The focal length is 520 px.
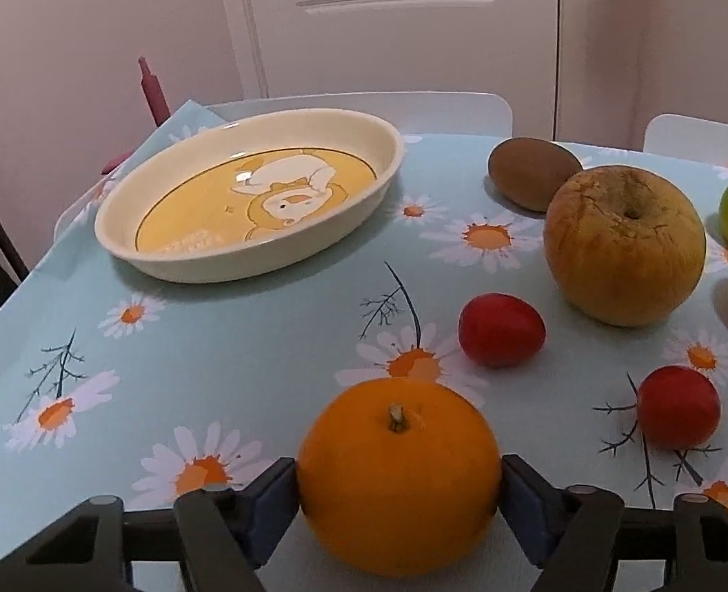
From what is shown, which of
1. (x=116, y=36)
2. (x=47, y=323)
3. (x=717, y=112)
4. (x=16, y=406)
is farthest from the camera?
(x=116, y=36)

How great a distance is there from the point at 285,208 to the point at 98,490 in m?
0.201

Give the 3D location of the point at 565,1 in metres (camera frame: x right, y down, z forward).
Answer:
(0.435, -0.681, 0.964)

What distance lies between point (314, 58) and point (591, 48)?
684 millimetres

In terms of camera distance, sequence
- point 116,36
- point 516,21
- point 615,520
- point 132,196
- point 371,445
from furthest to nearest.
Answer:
point 516,21, point 116,36, point 132,196, point 371,445, point 615,520

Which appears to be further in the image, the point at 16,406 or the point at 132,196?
the point at 132,196

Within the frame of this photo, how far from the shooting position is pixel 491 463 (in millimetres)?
127

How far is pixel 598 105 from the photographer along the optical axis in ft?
3.629

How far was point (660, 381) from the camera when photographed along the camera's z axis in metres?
0.160

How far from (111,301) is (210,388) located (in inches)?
4.49

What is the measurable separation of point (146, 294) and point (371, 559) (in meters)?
0.220

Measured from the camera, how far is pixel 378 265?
272 mm

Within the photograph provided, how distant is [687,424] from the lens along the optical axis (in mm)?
149

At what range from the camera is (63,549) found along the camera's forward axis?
76 millimetres

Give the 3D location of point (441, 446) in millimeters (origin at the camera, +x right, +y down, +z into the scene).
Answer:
(19, 37, 123)

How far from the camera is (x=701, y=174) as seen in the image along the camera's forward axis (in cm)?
31.7

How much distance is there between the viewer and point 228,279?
0.858 feet

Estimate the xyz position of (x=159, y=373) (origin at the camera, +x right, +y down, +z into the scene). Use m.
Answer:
(-0.098, 0.035, 0.231)

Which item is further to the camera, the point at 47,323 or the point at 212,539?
the point at 47,323

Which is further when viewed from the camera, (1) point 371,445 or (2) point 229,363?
(2) point 229,363

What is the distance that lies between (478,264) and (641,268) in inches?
3.79

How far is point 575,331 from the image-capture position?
8.48 inches

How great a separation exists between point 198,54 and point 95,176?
1.473 ft
